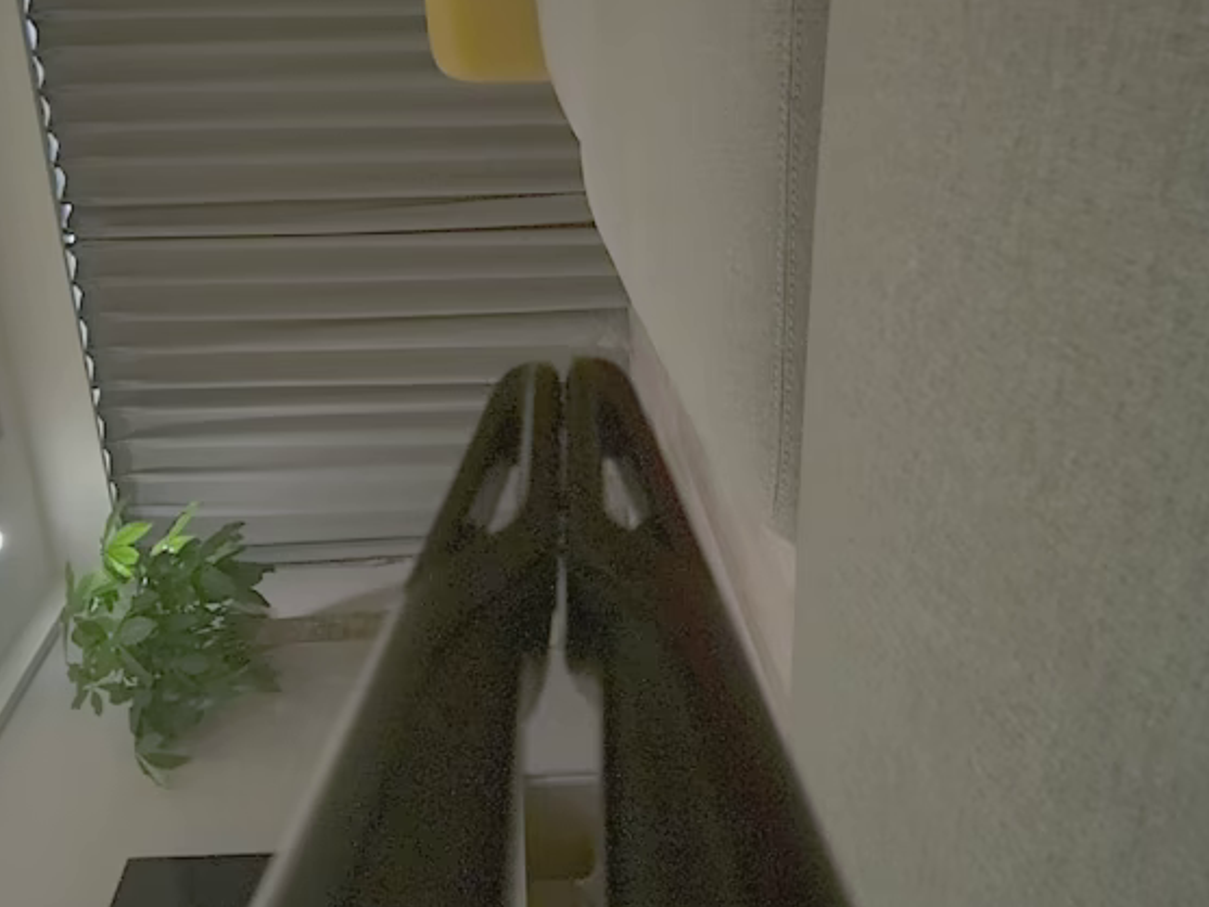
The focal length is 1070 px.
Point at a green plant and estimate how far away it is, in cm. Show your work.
Location: (161, 621)
Edges: (75, 706), (248, 562)
Apparent size = sqrt((248 - 75)^2 + (706 - 562)^2) = 225 px
Real size ≈ 71.2 cm
Depth = focal length * real size / apparent size = 1070 * 71.2 / 225 = 338.6 cm
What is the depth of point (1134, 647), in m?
0.18
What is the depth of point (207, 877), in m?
2.89
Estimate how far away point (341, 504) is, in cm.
429.9
